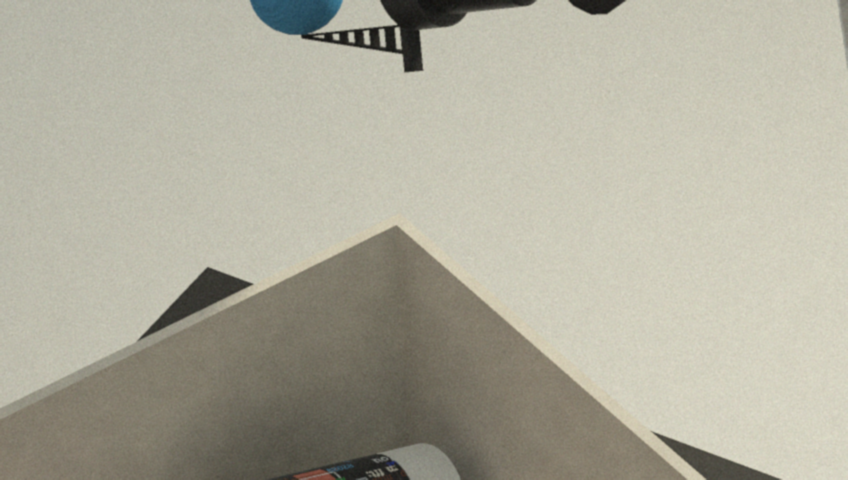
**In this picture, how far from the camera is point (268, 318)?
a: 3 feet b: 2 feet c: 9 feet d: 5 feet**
d

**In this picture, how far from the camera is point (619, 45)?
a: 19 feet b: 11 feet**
b

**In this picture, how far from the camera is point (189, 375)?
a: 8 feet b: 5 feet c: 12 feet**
b

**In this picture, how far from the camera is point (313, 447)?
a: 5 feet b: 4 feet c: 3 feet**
a

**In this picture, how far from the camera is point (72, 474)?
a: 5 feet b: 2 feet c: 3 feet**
a

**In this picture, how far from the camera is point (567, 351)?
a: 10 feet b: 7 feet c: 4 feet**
a

